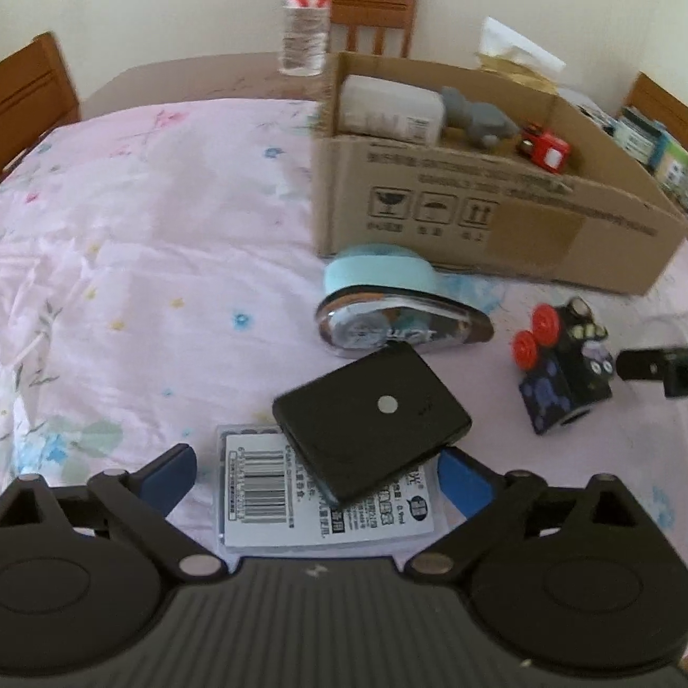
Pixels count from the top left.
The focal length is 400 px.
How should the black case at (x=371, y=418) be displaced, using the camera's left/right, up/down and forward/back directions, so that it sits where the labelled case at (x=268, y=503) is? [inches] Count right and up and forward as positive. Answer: [-1.6, -1.3, -0.3]
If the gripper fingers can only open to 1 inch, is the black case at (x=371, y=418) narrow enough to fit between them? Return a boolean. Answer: False
